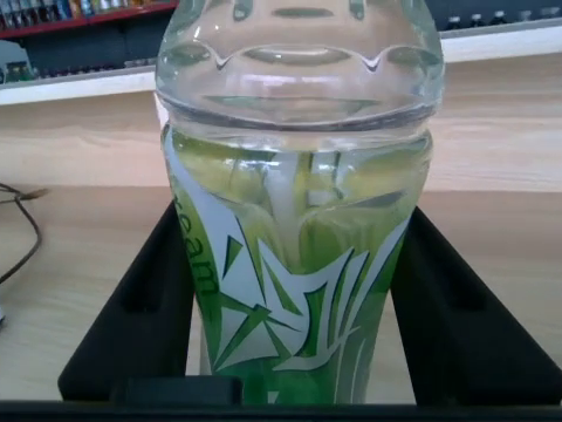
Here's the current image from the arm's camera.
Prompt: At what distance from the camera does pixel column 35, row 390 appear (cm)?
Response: Depth: 24.4 cm.

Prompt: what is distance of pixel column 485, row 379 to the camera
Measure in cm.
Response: I'd estimate 6.8 cm.

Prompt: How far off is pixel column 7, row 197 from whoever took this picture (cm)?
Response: About 61.3 cm from the camera.

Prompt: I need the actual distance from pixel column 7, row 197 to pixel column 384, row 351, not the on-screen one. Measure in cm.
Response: 64.2 cm

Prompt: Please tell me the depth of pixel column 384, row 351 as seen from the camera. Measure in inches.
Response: Looks like 9.9 in.

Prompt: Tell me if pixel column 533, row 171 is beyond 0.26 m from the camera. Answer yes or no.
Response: yes

